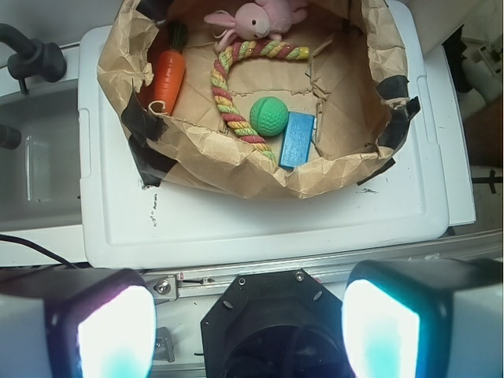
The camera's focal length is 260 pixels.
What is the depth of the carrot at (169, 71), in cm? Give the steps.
Actual size ≈ 9.3 cm
Opposite edges: (163, 101), (181, 22)
Size in the image = √((181 - 163)² + (101 - 22)²) = 81 px
Distance from the camera = focal length × actual size / size in the image = 260 × 9.3 / 81 = 29.9 cm
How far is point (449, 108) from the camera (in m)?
0.30
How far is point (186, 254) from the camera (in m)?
0.29
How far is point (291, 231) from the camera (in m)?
0.29
